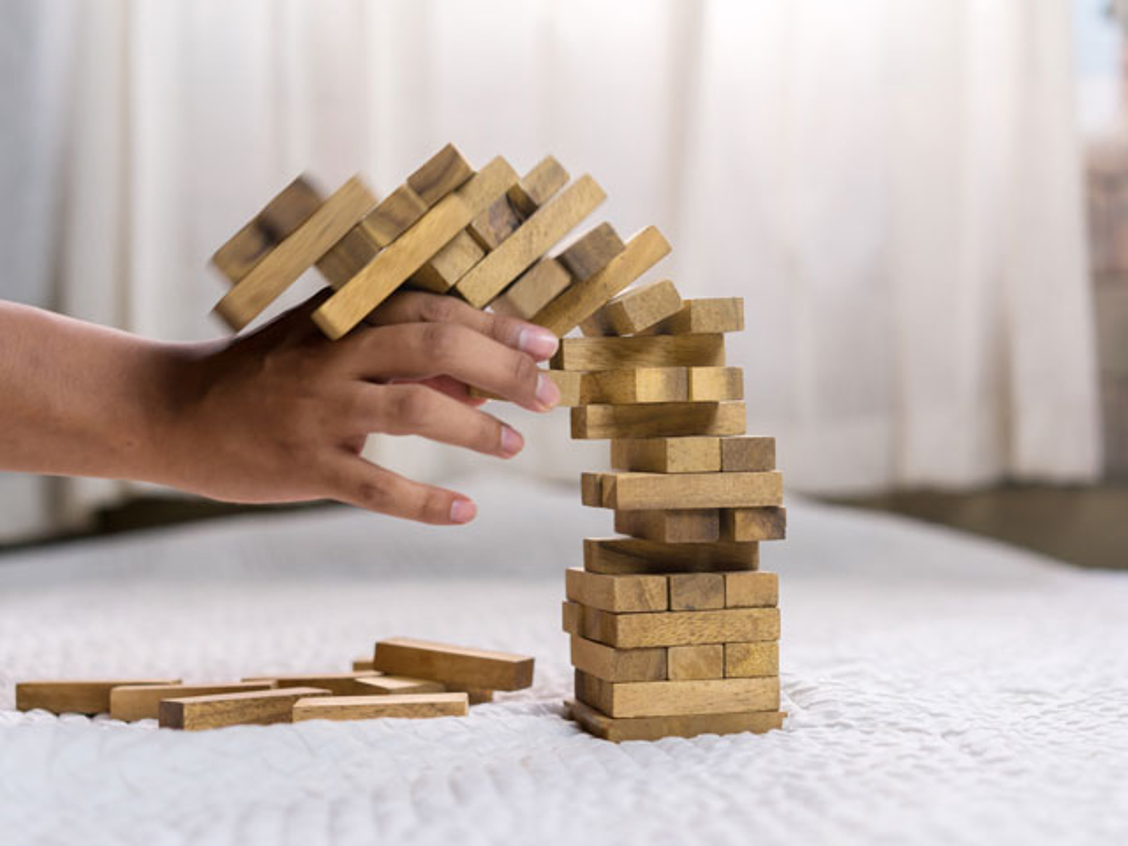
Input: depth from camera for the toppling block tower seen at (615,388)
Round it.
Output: 79 cm
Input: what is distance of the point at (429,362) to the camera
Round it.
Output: 74 cm
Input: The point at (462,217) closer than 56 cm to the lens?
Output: no
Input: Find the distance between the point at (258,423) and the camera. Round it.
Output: 77 cm
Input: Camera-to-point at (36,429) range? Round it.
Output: 80 cm
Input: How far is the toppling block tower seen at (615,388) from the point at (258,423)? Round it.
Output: 15 cm
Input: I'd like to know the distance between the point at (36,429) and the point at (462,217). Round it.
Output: 22 cm
